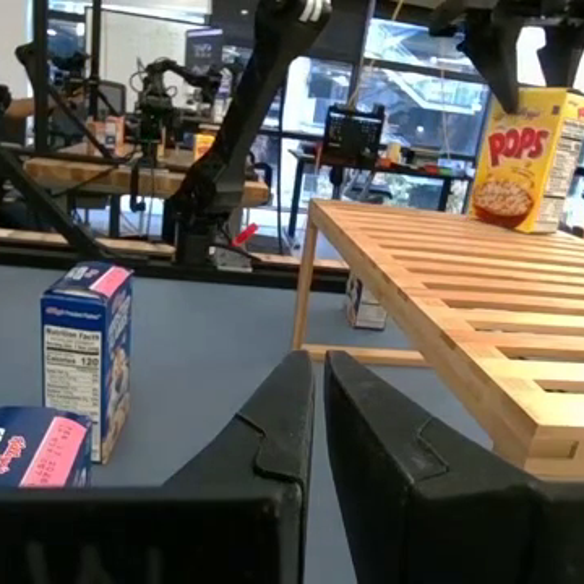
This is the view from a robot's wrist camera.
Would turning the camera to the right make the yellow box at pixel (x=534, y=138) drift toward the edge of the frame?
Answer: no
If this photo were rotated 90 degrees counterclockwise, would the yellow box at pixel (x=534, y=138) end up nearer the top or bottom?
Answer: top
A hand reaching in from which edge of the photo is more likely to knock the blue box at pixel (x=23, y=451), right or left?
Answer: left
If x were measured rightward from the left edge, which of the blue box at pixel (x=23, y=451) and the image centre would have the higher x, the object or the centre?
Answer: the centre
